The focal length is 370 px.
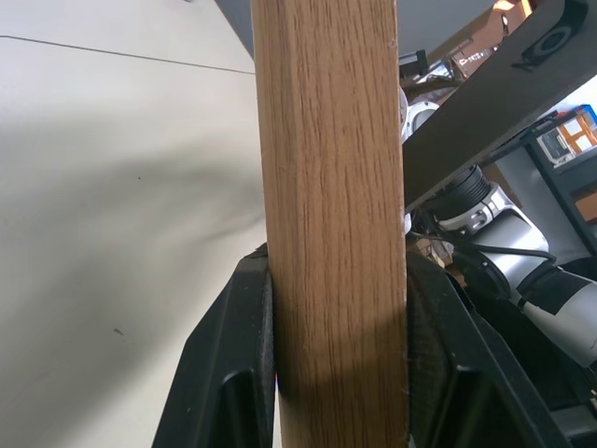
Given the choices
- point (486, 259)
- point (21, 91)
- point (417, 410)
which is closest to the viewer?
point (417, 410)

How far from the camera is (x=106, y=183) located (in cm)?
26.4

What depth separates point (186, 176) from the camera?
334 millimetres

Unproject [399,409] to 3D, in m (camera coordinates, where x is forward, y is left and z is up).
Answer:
(0.072, -0.019, -0.036)

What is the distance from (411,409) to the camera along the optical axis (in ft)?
0.235

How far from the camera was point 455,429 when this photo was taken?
0.199 feet

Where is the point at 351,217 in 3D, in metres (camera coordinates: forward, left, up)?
(0.073, -0.010, 0.002)

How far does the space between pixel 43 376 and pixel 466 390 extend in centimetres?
19.8

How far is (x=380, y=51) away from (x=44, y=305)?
208 mm

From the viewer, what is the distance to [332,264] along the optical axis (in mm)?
72

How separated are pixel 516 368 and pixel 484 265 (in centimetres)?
28.6

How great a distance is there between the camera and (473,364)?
5.8 centimetres

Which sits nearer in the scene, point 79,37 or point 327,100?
point 327,100

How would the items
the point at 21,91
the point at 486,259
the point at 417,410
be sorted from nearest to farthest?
1. the point at 417,410
2. the point at 21,91
3. the point at 486,259

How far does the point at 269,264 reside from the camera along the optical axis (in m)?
0.083

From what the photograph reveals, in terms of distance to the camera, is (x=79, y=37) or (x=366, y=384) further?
(x=79, y=37)

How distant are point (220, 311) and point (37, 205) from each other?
205mm

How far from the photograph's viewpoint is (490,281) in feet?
1.061

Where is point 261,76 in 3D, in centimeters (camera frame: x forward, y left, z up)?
(8.3, 0.9, 3.4)

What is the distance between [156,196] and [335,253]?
0.255m

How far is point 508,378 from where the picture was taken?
5.9 cm

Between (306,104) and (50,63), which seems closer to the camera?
(306,104)
